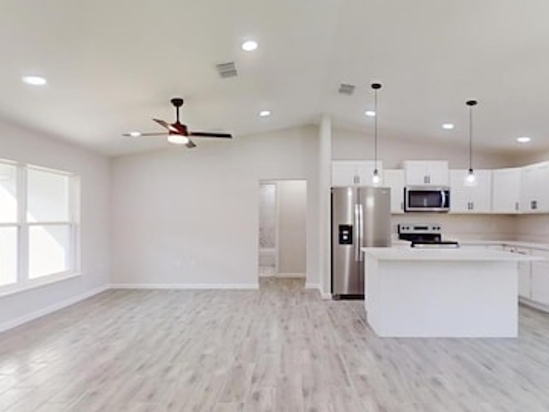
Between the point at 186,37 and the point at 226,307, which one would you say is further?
the point at 226,307

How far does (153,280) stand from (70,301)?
5.21ft

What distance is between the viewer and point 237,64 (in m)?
4.27

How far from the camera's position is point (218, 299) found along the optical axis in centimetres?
663

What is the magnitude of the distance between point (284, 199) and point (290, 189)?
251 mm

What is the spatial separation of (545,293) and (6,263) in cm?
698

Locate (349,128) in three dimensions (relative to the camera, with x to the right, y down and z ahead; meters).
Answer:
(1.39, -1.40, 7.53)

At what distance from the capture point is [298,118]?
7.09m

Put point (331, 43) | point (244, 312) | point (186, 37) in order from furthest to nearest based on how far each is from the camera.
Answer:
point (244, 312) > point (331, 43) > point (186, 37)

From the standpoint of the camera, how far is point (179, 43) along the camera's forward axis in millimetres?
3554

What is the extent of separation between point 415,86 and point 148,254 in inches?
212

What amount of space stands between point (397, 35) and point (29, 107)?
3.85m

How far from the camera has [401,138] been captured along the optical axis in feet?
24.2

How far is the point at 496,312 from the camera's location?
14.8 feet

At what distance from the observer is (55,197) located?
640 centimetres

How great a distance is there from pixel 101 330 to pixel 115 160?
375cm

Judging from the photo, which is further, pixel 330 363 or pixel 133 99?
pixel 133 99

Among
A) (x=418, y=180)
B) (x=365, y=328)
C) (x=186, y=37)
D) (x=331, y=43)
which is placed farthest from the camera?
(x=418, y=180)

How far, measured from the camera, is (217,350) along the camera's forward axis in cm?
413

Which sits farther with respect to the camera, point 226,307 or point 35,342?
point 226,307

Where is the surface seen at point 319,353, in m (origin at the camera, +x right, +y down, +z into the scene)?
(0.45, 1.44, 4.02)

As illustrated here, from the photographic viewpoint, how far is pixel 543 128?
557 cm

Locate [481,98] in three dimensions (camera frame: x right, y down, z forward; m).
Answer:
(2.47, -1.28, 4.87)
